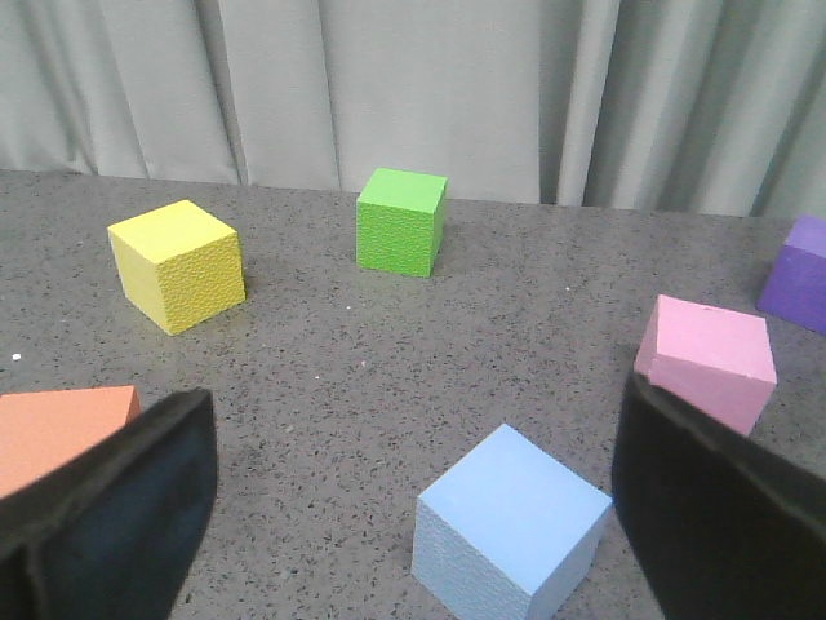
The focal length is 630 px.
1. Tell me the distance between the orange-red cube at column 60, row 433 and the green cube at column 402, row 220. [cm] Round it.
27 centimetres
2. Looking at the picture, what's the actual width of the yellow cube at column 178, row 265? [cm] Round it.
9 centimetres
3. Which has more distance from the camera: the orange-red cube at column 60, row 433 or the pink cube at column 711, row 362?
the pink cube
